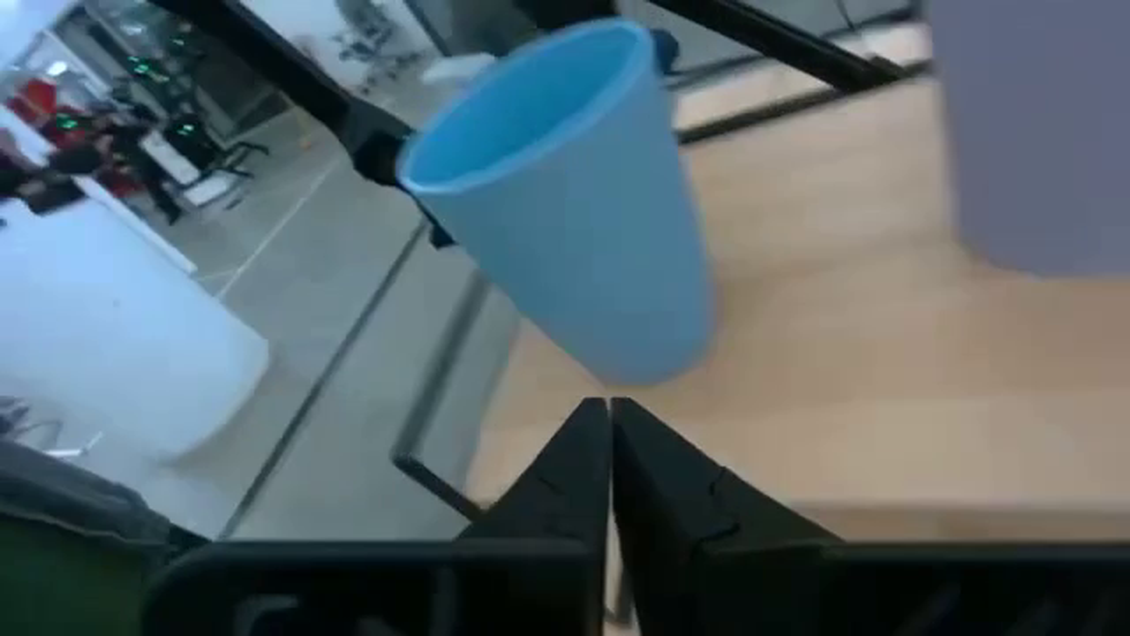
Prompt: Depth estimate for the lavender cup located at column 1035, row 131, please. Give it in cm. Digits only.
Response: 13

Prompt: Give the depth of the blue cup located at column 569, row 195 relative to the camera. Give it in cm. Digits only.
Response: 15

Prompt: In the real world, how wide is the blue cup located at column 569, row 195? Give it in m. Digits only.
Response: 0.07

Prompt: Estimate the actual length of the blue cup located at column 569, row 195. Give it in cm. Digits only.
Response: 12

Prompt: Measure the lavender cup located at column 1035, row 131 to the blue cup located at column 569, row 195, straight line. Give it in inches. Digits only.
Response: 4

